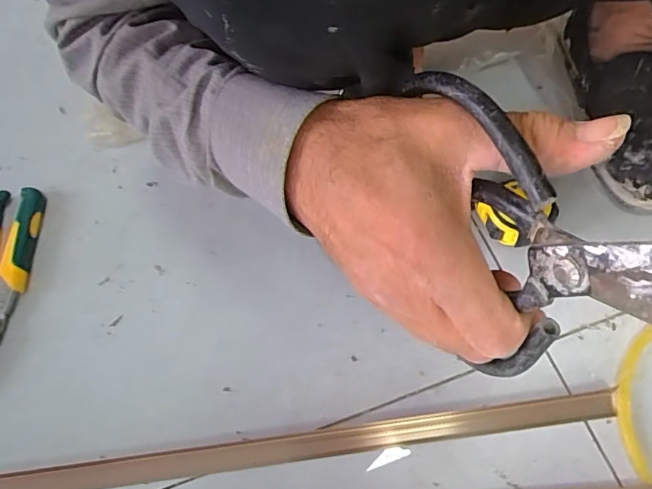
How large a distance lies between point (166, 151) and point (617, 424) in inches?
15.77

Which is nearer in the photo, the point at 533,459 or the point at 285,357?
the point at 533,459

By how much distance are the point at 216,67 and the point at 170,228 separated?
29.1 cm

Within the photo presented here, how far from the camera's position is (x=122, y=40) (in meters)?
0.293

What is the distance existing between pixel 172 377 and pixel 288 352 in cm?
10.4

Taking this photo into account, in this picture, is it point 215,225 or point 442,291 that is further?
point 215,225

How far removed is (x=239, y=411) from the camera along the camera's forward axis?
432 mm

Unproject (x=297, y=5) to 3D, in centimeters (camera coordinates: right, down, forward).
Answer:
(-0.9, -7.3, 15.4)

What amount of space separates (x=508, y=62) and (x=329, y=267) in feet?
1.080

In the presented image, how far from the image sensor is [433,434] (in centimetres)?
41.3

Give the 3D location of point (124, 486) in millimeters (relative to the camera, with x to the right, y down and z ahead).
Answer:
(-162, 196, 412)

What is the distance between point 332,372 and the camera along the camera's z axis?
1.455 feet

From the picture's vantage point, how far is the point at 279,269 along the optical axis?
495mm

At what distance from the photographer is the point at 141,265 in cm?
50.6

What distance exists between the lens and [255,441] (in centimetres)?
42.1

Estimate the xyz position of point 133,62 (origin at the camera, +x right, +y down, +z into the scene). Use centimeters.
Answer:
(-11.1, -10.5, 29.4)

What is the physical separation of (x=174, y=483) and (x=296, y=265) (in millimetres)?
213

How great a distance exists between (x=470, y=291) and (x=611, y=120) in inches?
3.17

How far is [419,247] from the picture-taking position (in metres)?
0.196

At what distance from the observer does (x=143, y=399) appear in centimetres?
43.9

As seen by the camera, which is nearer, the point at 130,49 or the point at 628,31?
the point at 130,49

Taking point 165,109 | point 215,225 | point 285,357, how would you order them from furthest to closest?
point 215,225 → point 285,357 → point 165,109

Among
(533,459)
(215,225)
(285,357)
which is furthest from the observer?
(215,225)
